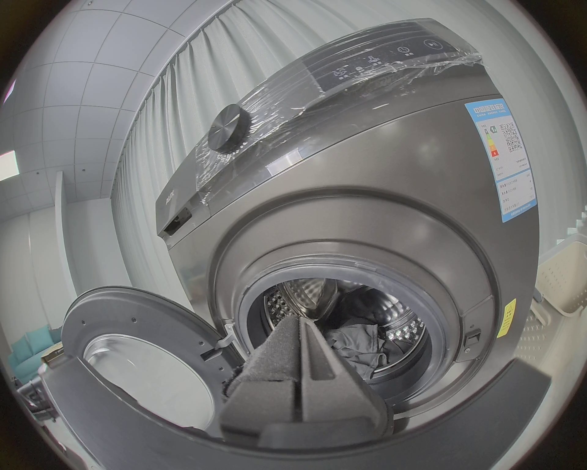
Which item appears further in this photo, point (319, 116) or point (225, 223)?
point (225, 223)

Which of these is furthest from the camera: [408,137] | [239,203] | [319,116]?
[239,203]

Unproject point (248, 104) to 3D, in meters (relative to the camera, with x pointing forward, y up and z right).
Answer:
(0.153, 0.155, -0.055)

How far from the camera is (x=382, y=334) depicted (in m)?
0.384

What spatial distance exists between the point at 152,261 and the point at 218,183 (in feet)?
6.657

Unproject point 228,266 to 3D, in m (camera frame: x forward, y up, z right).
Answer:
(0.231, -0.050, -0.101)

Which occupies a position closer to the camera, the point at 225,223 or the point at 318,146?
the point at 318,146

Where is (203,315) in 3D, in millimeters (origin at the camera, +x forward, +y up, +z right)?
(295, -177, -200)

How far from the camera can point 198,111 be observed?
81.9 centimetres

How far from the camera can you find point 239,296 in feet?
0.759

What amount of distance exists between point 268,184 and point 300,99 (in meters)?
0.091

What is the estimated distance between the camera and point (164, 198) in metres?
0.268

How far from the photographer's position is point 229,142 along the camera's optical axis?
0.151 m

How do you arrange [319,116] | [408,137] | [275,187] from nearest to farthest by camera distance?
[408,137], [319,116], [275,187]

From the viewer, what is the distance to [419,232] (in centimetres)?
11.8

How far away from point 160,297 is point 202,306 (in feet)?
0.296

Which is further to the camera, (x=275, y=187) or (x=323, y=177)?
(x=275, y=187)

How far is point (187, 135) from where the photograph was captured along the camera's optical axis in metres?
0.883

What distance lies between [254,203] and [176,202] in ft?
0.562

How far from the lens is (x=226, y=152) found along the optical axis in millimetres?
163

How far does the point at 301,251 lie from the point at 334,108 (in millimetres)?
145

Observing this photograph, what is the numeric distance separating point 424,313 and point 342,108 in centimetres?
21.4

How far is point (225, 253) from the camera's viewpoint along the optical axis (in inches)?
8.82
